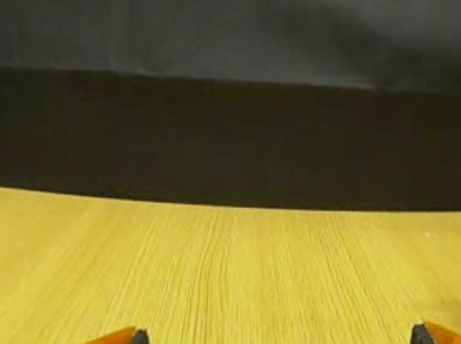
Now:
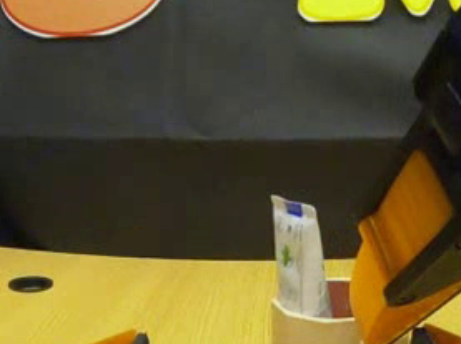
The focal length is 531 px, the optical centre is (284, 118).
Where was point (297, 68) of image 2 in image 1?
[252, 8]
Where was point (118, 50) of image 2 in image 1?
out of view
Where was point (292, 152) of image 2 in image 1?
[239, 93]
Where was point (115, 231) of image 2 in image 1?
[53, 167]
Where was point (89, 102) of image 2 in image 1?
[34, 32]
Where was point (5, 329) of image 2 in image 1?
out of view
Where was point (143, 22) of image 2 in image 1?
out of view
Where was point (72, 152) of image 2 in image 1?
[14, 83]
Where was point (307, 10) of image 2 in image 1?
out of view
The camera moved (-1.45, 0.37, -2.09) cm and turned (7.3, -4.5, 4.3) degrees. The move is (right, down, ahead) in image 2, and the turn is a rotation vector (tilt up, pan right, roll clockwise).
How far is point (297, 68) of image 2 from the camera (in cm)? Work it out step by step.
Match in image 1: (252, 8)
Lens distortion: too large to triangulate
Estimated depth: about 64.2 cm
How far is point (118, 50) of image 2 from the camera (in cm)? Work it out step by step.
Match in image 1: out of view, so can't triangulate
Estimated depth: about 63.4 cm
